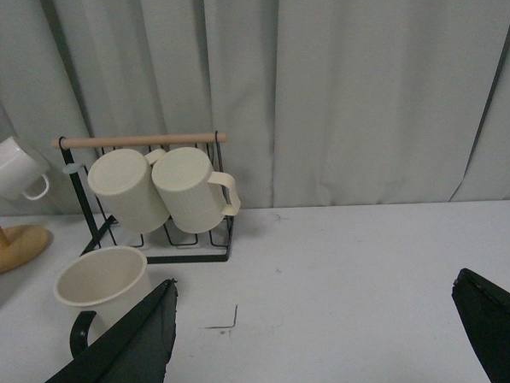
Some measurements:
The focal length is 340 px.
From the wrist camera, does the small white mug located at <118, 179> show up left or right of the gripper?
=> left
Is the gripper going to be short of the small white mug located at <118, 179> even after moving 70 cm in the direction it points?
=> Nope.
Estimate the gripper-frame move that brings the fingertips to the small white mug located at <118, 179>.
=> Left 19.8 cm, then down 10.9 cm, then forward 29.5 cm.
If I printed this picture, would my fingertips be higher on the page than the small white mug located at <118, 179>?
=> Nope.
